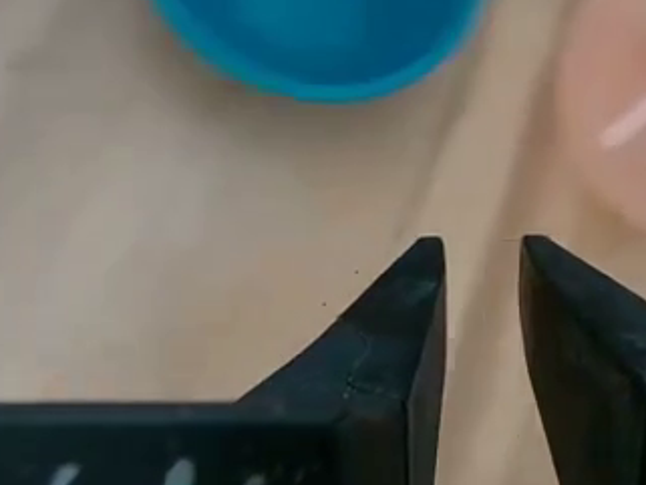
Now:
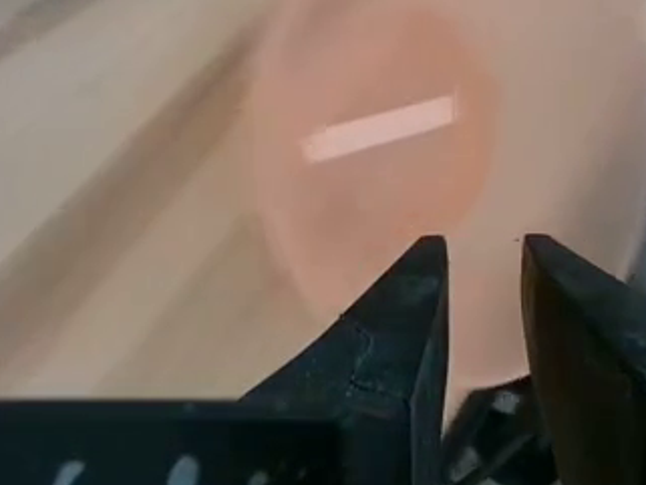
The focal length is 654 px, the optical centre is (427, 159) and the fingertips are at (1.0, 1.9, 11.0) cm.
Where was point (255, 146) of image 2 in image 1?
[574, 152]
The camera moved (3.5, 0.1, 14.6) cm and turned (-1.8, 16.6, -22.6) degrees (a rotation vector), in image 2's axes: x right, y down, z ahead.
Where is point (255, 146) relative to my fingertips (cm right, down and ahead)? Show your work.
In image 1: (574, 152)
Lens distortion: small
With the camera's turn undone = (574, 152) rotated by (1.8, -16.6, 22.6) degrees = (382, 151)
Parallax in x = 382 - 255 = 127 px
Pixels from centre = 382 - 427 = -45 px
Depth = (focal length × move right - pixels from centre × move ahead) / parallax = (654 × 3.5 - (-45) × 14.6) / 127 = (2289 - (-657)) / 127 = 2946 / 127 = 23.2 cm
Right of the camera = (x - centre x) × depth / focal length = (255 - 427) × 23.2 / 654 = -6.1 cm
Down from the camera = (y - centre y) × depth / focal length = (146 - 159) × 23.2 / 654 = -0.5 cm
Offset = (right, down, depth) - fingertips = (-6.1, -0.5, 23.2) - (1.0, 1.9, 11.0) = (-7.1, -2.4, 12.2) cm
Is that point where the fingertips would close? no
